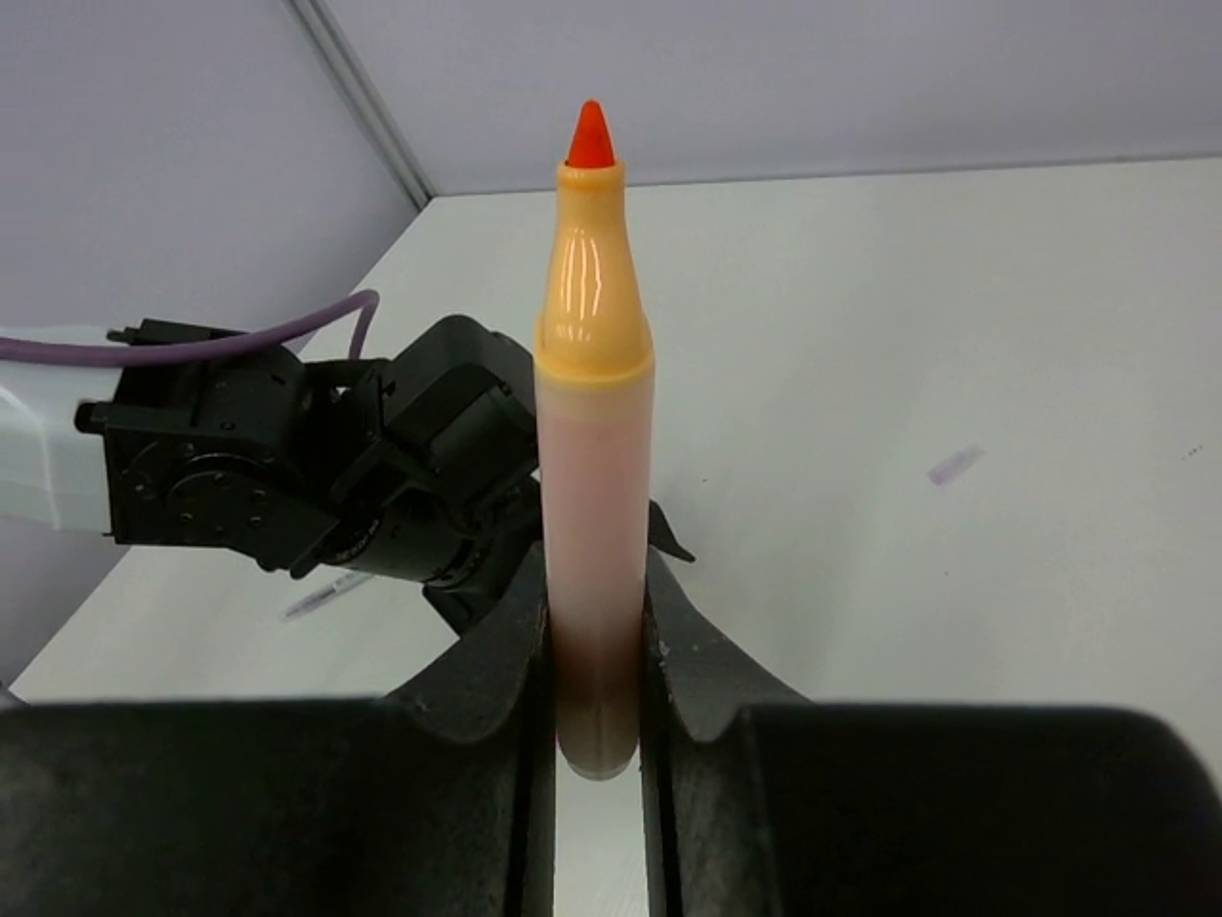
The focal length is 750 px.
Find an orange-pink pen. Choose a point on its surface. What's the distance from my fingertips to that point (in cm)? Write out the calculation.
Where the fingertips would meet: at (597, 565), depth ~ 14.9 cm
Orange-pink pen: at (592, 333), depth ~ 7.8 cm
Forward = object depth - fingertip depth = 7.8 - 14.9 = -7.1 cm
Right of the fingertips ~ 0.0 cm
Down from the fingertips ~ -3.4 cm
Distance = sqrt(forward**2 + right**2 + down**2) = sqrt((-7.1)**2 + 0.0**2 + (-3.4)**2) = 7.9 cm
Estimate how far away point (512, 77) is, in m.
0.80
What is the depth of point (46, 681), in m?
0.64
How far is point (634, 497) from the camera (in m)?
0.09
